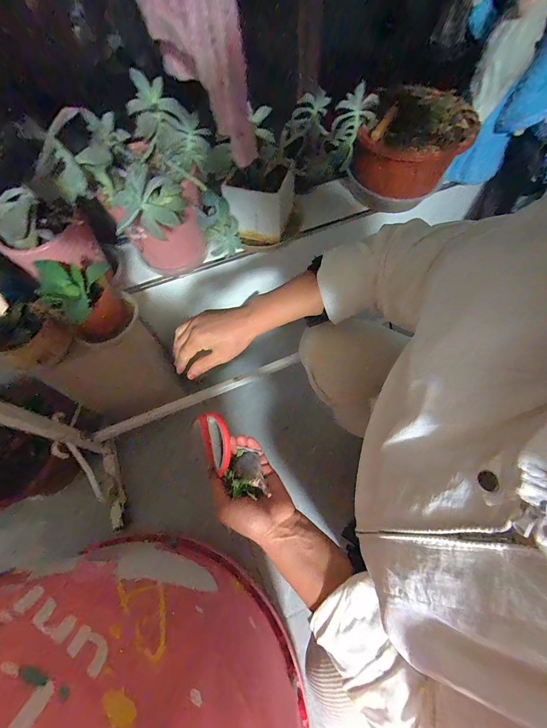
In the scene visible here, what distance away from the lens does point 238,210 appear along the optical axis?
0.622 m

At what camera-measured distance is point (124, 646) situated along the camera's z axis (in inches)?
11.99

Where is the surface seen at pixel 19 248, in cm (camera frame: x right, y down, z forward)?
(-41.5, -19.0, 47.2)

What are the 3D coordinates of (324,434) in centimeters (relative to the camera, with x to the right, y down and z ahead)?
(13.3, 18.6, 75.9)

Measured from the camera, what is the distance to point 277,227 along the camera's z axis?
25.34 inches

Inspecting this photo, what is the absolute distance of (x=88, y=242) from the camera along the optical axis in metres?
0.554

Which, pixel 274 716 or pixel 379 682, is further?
pixel 274 716

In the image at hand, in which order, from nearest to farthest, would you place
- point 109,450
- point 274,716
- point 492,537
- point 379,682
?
point 492,537
point 379,682
point 274,716
point 109,450

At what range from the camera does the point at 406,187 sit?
64.6 cm

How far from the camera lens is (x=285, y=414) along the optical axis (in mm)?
796

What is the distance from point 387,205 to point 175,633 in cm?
84.9

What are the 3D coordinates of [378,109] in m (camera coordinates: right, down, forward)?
(0.200, -0.486, 0.548)

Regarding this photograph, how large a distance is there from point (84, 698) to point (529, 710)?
30.8cm

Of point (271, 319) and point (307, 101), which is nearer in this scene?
point (271, 319)

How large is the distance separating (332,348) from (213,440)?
0.271m

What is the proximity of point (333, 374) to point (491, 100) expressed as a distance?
24.38 inches

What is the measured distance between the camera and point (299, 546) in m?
0.320

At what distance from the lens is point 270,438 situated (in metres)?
0.778

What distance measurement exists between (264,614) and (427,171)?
93.9 cm

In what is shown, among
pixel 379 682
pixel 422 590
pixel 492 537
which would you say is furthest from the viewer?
pixel 379 682

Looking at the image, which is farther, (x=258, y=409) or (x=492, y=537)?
(x=258, y=409)

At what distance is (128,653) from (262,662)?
25.0 centimetres

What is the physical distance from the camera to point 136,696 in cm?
26.2
